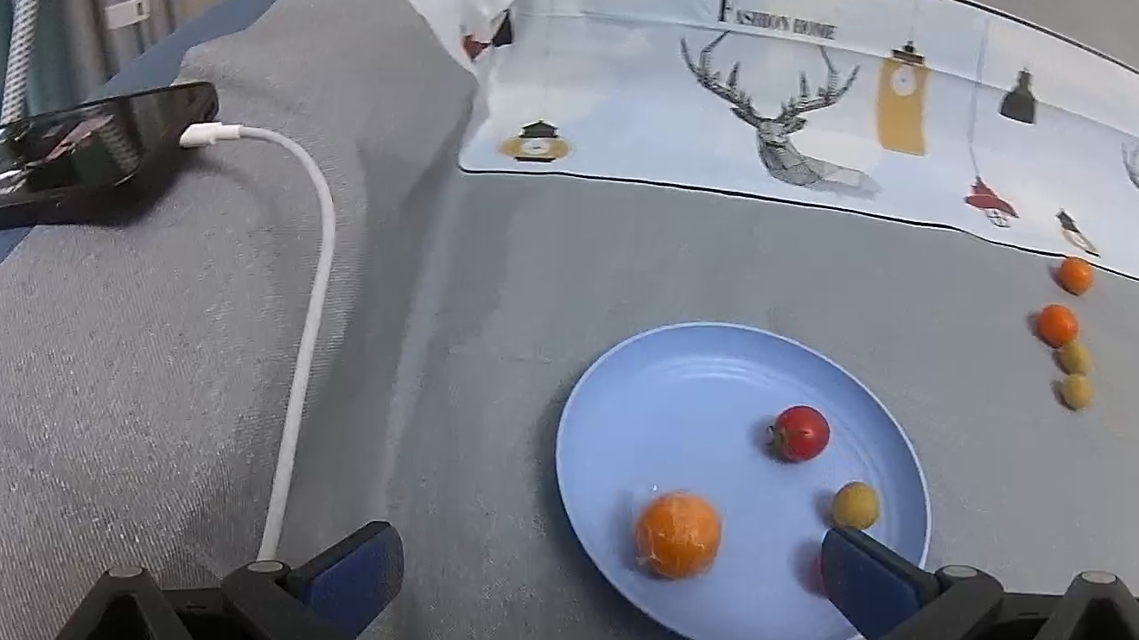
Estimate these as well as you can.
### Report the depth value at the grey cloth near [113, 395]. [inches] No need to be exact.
5 inches

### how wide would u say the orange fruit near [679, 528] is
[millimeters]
37 millimeters

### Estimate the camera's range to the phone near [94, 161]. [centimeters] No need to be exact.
15 centimeters

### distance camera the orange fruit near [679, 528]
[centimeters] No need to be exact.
27 centimeters

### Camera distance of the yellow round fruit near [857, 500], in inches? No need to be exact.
12 inches

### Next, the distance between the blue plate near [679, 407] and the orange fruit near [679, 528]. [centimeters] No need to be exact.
9 centimeters

